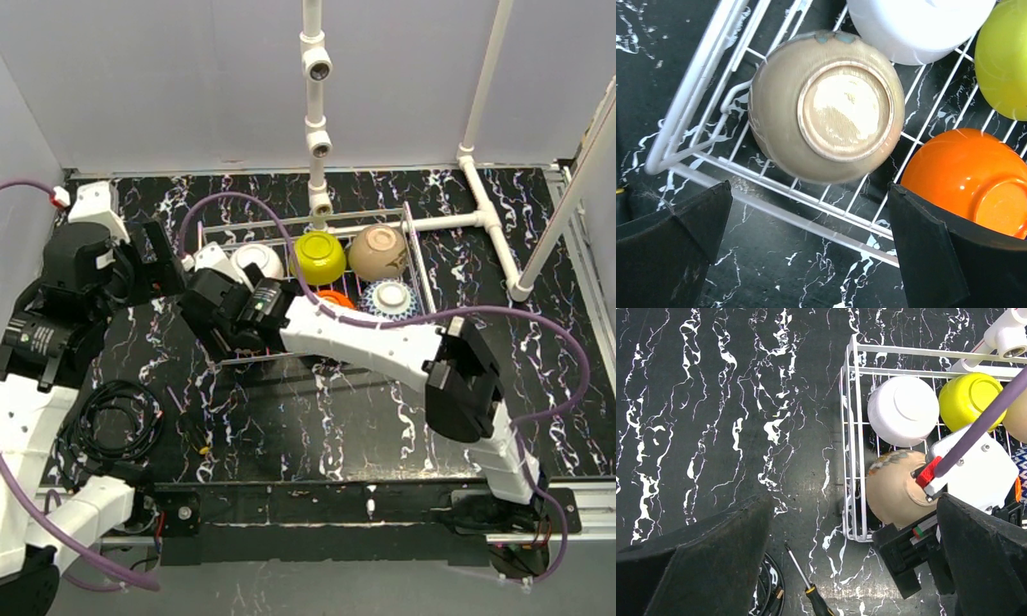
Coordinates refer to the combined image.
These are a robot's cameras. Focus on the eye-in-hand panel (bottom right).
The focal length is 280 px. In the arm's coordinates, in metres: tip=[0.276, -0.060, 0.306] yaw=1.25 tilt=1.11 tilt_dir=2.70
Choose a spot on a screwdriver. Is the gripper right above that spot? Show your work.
Screwdriver: at (817, 601)
Where the gripper would land: (812, 515)
Gap right in the image ≈ 0.011 m
Gap up in the image ≈ -0.121 m
Image right, in the arm's axes = (cos(yaw), sin(yaw)) = (cos(1.25), sin(1.25)) = (0.315, 0.949)
Image up, in the arm's axes = (-sin(yaw), cos(yaw)) = (-0.949, 0.315)
Move = gap right * image right + gap up * image up = 0.011 * (0.315, 0.949) + (-0.121) * (-0.949, 0.315) = (0.118, -0.028) m
Target = tip + move = (0.276, -0.060) + (0.118, -0.028) = (0.394, -0.088) m
Length of the move = sqrt(0.118^2 + (-0.028)^2) = 0.121 m
Lined up (within 0.02 m)? 0.121 >= 0.02, so no
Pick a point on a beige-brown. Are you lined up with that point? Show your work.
Beige-brown: at (893, 491)
Where the gripper would land: (812, 515)
Gap right in the image ≈ 0.093 m
Gap up in the image ≈ 0.029 m
Image right, in the arm's axes = (cos(yaw), sin(yaw)) = (cos(1.25), sin(1.25)) = (0.315, 0.949)
Image up, in the arm's axes = (-sin(yaw), cos(yaw)) = (-0.949, 0.315)
Move = gap right * image right + gap up * image up = 0.093 * (0.315, 0.949) + 0.029 * (-0.949, 0.315) = (0.002, 0.097) m
Target = tip + move = (0.276, -0.060) + (0.002, 0.097) = (0.278, 0.037) m
Length of the move = sqrt(0.002^2 + 0.097^2) = 0.097 m
Lined up (within 0.02 m)? 0.097 >= 0.02, so no
